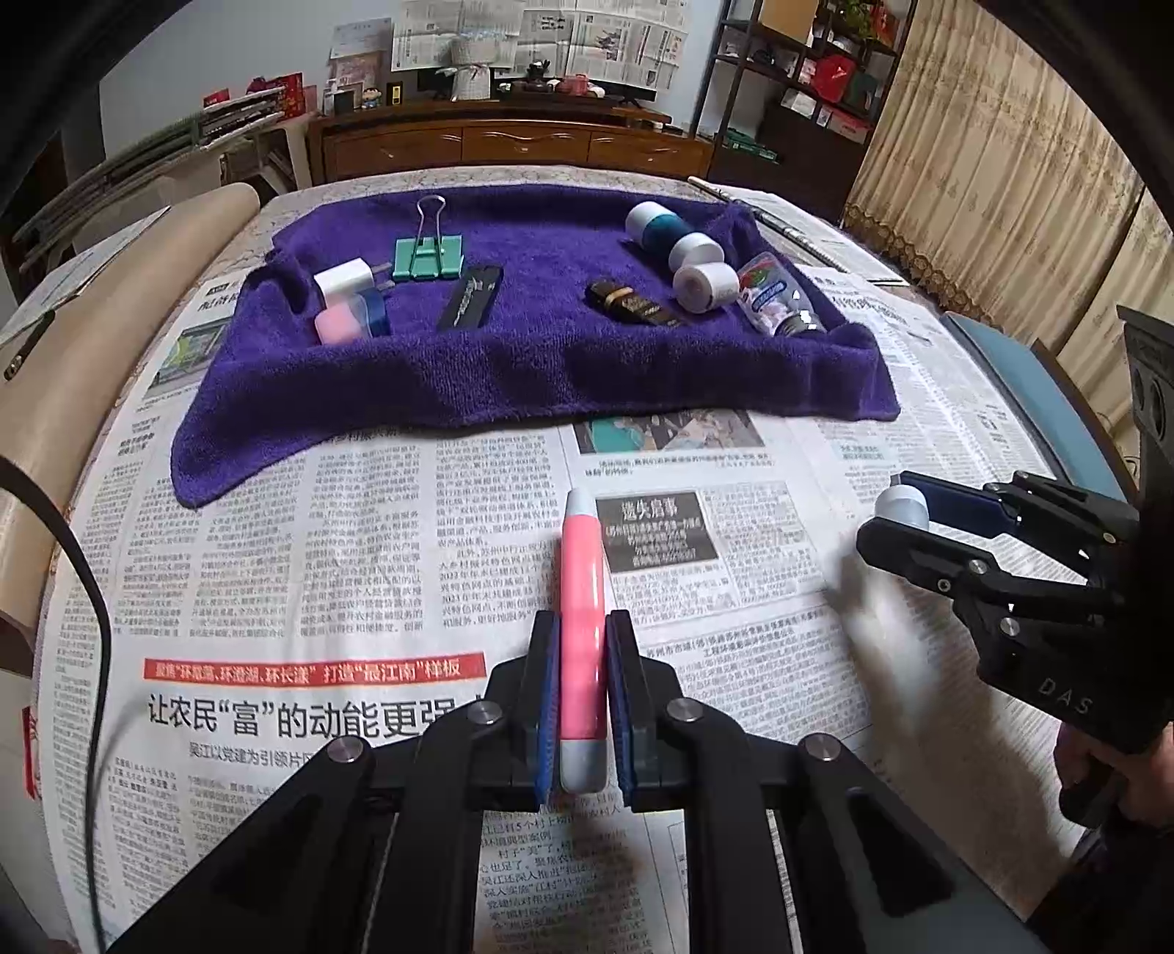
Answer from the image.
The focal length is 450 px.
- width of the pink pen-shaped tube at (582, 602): 1.1 cm
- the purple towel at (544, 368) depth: 16.5 cm
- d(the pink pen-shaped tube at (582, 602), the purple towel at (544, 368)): 9.3 cm
